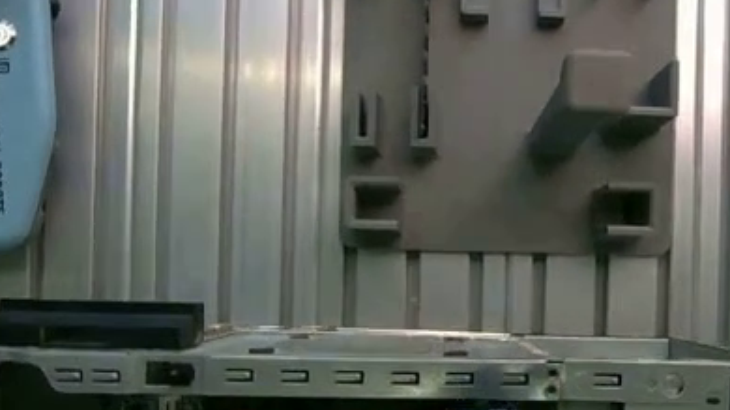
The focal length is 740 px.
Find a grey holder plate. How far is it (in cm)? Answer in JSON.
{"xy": [510, 73], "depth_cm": 45.8}
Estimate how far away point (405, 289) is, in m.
0.464
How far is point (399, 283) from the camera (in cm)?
46.3
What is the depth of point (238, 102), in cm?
46.4
